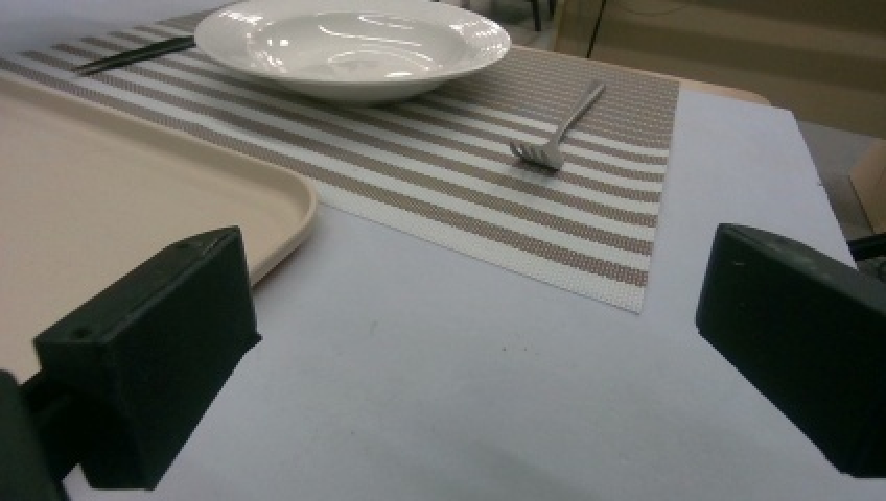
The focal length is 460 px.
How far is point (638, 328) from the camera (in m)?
0.170
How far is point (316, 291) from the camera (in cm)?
17.7
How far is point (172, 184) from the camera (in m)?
0.216
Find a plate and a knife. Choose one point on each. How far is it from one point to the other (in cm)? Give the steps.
Plate: at (352, 51), depth: about 36.5 cm
Knife: at (176, 44), depth: about 36.9 cm
Difference in the image plane: about 14.5 cm
Depth difference = 36.9 - 36.5 = 0.4 cm
Straight-line distance = sqrt(difference in the image plane^2 + depth difference^2) = sqrt(14.5^2 + 0.4^2) = 14.5 cm
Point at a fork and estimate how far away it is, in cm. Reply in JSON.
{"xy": [540, 153], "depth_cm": 22.5}
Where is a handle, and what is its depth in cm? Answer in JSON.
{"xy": [594, 88], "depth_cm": 35.5}
